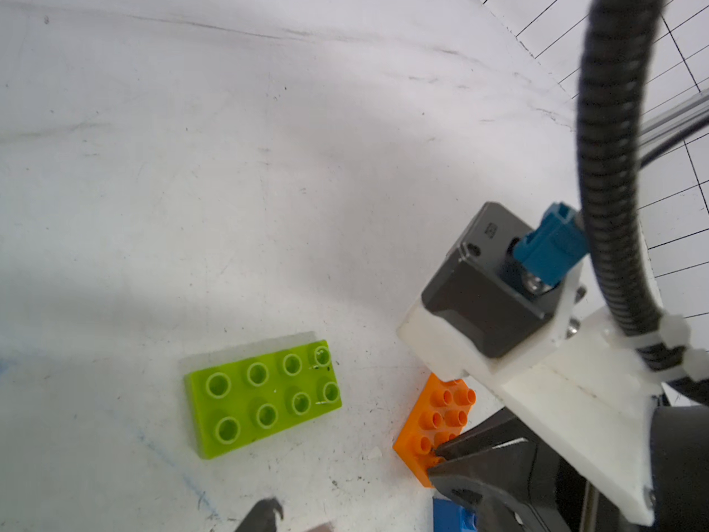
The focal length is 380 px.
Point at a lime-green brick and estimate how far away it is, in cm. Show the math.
Position in the image: (264, 397)
Edges: (192, 416), (337, 381)
Apparent size = √((337 − 192)² + (416 − 381)²) = 149 px
Actual size ≈ 6.3 cm
Distance = focal length × actual size ÷ apparent size = 380 × 6.3 ÷ 149 = 16.1 cm
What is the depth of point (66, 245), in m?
0.134
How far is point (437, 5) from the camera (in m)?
0.393
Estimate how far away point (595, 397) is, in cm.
11.1
